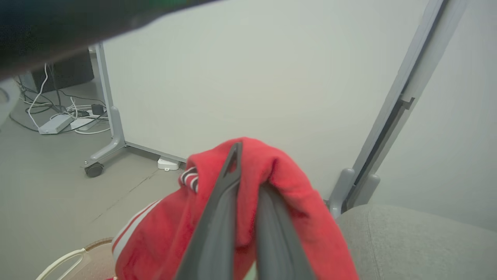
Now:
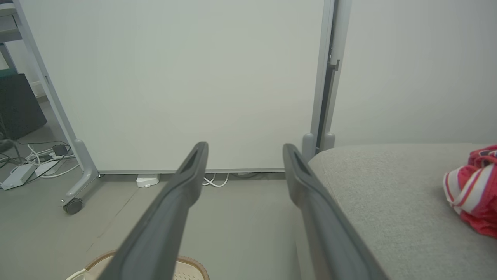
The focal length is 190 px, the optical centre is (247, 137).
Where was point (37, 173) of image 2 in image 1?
[72, 126]
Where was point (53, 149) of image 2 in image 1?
[92, 107]
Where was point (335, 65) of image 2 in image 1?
[407, 102]
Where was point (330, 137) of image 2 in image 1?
[373, 180]
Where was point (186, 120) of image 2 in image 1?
[222, 118]
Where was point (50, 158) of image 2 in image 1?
[87, 114]
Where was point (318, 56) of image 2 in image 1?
[390, 88]
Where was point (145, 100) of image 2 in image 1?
[186, 87]
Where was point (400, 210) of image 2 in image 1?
out of view
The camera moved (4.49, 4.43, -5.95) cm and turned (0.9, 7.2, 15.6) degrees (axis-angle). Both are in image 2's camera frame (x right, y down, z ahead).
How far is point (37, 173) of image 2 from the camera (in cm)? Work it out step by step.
Same point in image 1: (72, 126)
Lens distortion: too large to triangulate
Depth ≈ 97.4 cm
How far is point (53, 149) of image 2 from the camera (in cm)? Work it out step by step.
Same point in image 1: (92, 107)
Lens distortion: too large to triangulate
Depth ≈ 110.6 cm
